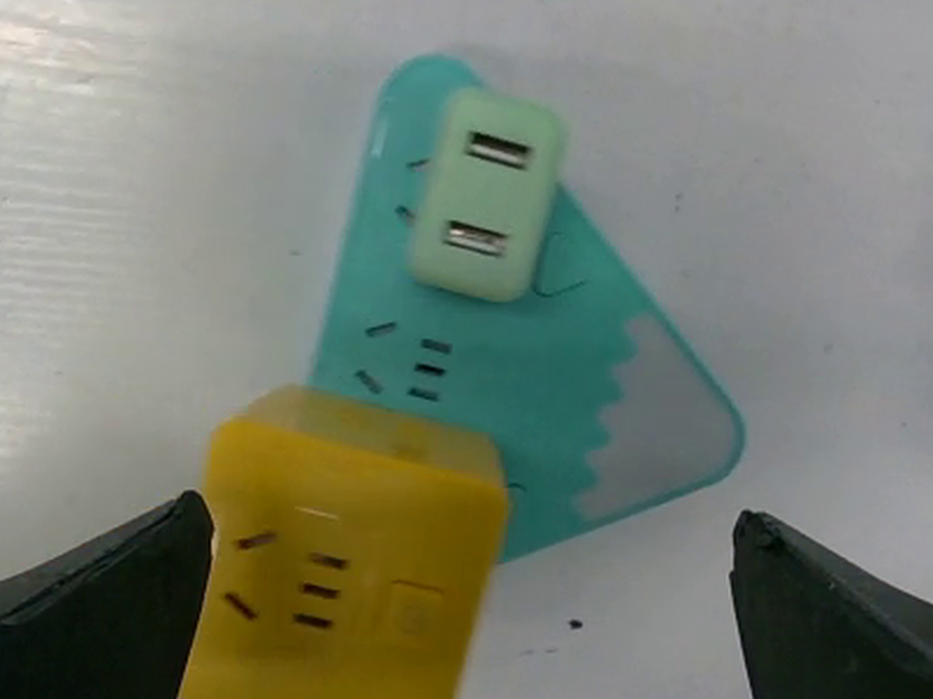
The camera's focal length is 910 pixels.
If this photo were rotated a quarter turn clockwise, would the yellow cube adapter end up below or above the green USB charger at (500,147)?
(A) below
(B) above
B
If you flipped this picture across its vertical axis, on which side of the green USB charger would the yellow cube adapter be: left or right?
(A) left
(B) right
B
If a scanner read this picture from top to bottom, which of the green USB charger or the yellow cube adapter would get scanned last?
(A) the yellow cube adapter
(B) the green USB charger
A
